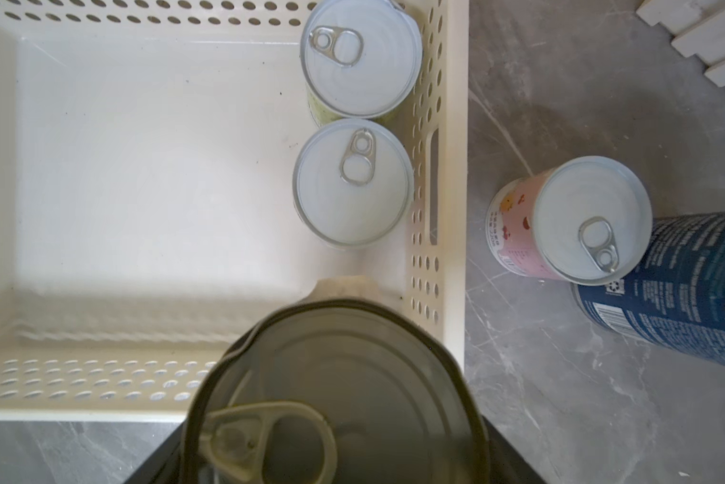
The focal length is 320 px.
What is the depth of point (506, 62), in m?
0.259
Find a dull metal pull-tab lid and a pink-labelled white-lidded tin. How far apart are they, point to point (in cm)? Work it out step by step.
Dull metal pull-tab lid: pixel (602, 249), depth ≈ 20.0 cm
Pink-labelled white-lidded tin: pixel (566, 219), depth ≈ 20.0 cm
Offset across the image ≈ 2.8 cm
Depth offset = 20.0 - 20.0 = 0.0 cm
Total distance = √(offset across the image² + depth offset²) = √(2.8² + 0.0²) = 2.8 cm
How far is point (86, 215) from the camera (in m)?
0.256
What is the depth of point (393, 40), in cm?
19.8
